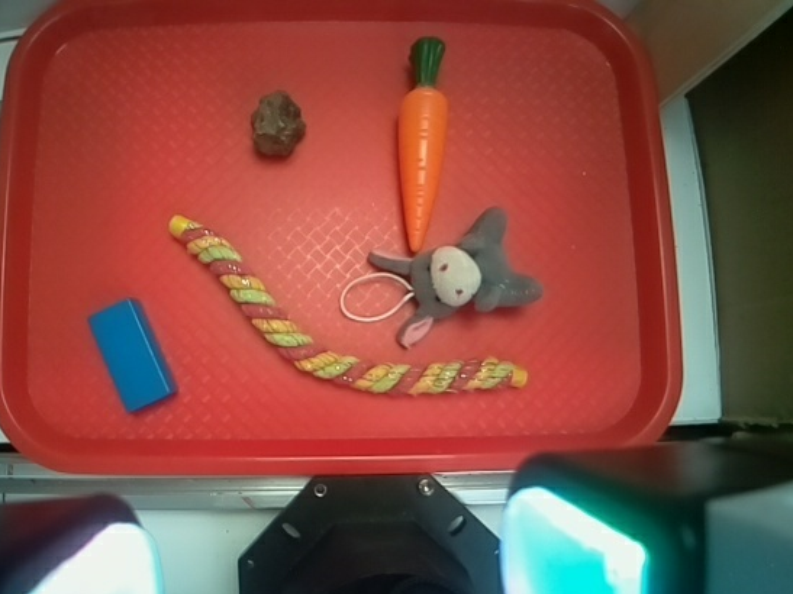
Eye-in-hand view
Q1. What is the distance between the camera and the rock? Tell me briefly.
A1. 28.5 cm, roughly.

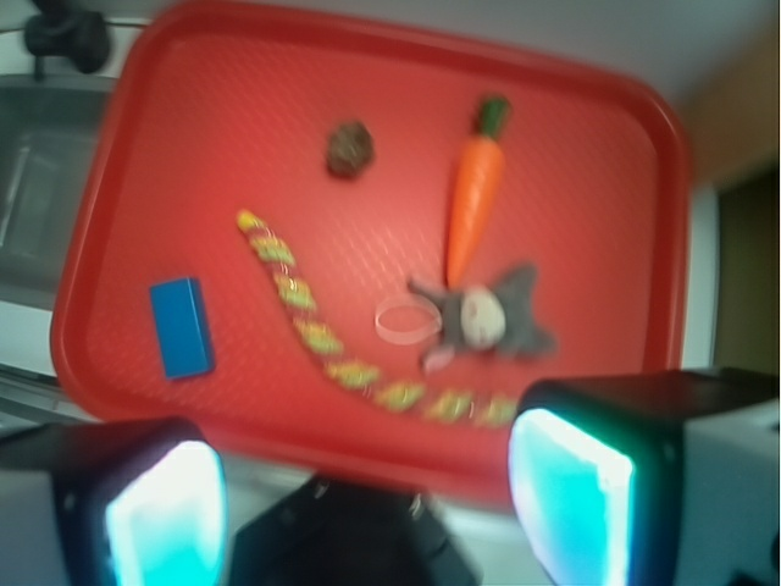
Q2. What is the distance between the camera and the red tray? Tell me briefly.
A2. 28.3 cm, roughly.

